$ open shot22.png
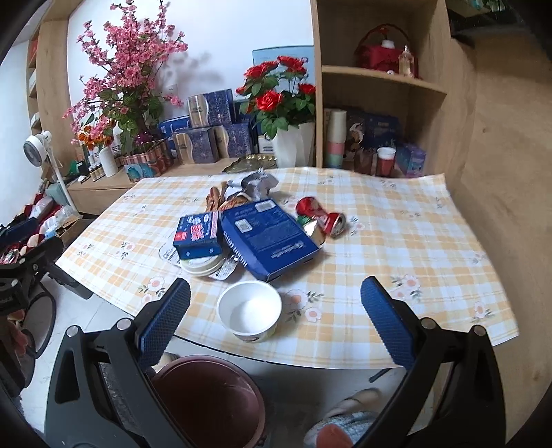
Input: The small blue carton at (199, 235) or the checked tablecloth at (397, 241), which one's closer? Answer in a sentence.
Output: The small blue carton is the nearer one.
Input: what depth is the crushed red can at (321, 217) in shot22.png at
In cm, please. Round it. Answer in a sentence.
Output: It's about 40 cm away.
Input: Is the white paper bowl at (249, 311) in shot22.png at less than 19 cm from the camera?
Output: No.
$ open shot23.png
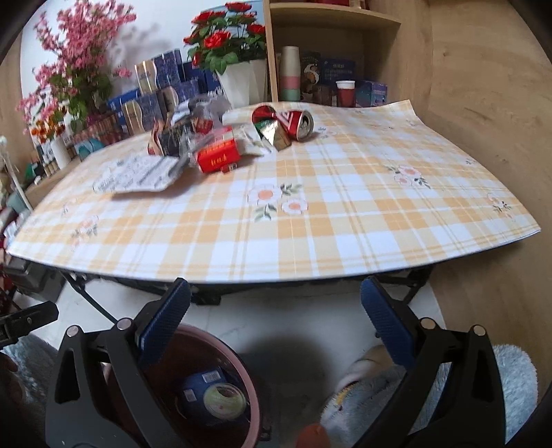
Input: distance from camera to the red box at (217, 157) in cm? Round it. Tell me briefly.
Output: 27 cm from the camera.
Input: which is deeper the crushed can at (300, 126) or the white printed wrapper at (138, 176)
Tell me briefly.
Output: Probably the crushed can.
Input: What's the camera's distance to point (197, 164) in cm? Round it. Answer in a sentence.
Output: Point (197, 164) sits about 27 cm away.
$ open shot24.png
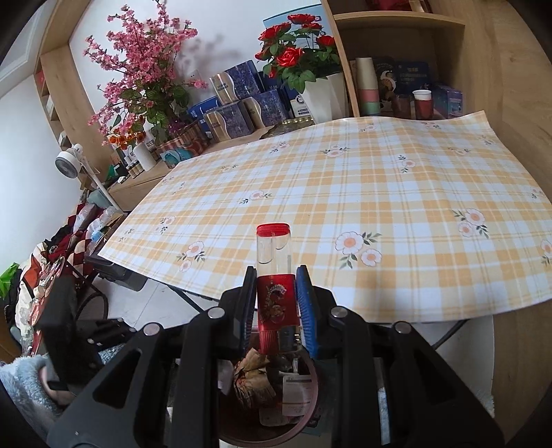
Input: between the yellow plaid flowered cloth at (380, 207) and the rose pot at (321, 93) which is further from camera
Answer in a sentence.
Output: My answer is the rose pot.
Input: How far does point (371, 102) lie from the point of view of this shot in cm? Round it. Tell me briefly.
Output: 54 cm from the camera.
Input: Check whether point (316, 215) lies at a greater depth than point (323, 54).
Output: No.
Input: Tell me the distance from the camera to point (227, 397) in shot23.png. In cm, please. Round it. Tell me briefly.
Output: Maybe 31 cm.
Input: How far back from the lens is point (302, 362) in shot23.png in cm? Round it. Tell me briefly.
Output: Estimated at 49 cm.
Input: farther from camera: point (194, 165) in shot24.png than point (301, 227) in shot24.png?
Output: Yes.
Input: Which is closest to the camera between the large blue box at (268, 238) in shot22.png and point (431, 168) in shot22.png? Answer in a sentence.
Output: It's the large blue box at (268, 238) in shot22.png.
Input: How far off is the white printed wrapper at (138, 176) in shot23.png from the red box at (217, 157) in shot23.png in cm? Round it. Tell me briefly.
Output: Around 12 cm.
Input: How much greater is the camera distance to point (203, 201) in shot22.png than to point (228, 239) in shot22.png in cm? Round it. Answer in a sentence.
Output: It's 25 cm deeper.
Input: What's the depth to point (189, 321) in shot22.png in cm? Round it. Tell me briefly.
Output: Roughly 29 cm from the viewpoint.
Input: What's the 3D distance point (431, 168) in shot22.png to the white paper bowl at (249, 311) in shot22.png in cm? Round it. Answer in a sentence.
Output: The distance is about 74 cm.
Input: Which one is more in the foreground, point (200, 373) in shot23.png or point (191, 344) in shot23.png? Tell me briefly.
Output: Point (191, 344) in shot23.png.
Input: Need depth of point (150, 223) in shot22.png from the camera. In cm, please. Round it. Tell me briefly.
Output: Somewhere near 52 cm.
